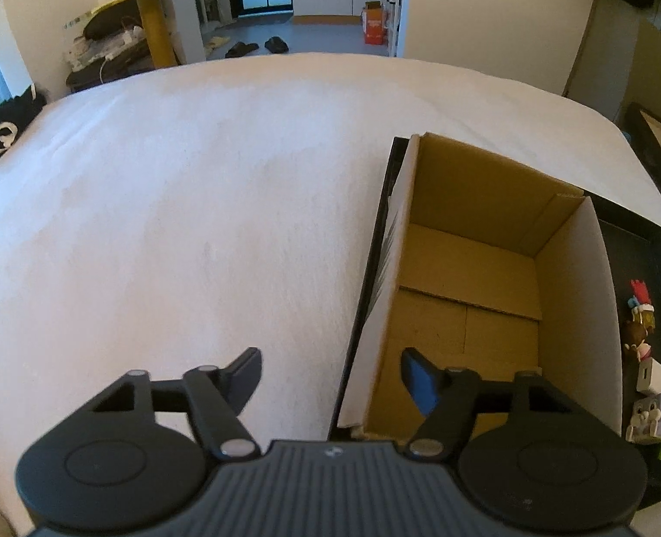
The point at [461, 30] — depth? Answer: 1.080 m
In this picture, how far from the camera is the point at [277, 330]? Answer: 0.240 m
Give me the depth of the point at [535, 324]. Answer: 0.226 m
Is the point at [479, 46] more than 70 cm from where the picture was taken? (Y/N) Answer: Y
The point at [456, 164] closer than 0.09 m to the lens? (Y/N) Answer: N
